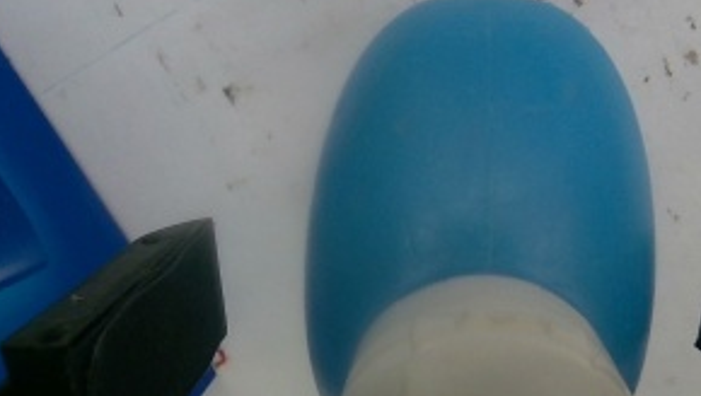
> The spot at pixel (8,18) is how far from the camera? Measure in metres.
0.247m
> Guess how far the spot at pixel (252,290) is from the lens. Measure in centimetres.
26.5cm
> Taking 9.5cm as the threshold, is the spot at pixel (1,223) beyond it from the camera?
yep
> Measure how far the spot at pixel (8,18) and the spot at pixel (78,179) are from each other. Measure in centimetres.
7.5cm
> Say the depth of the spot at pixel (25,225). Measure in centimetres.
22.0cm
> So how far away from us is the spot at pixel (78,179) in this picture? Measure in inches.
10.1in
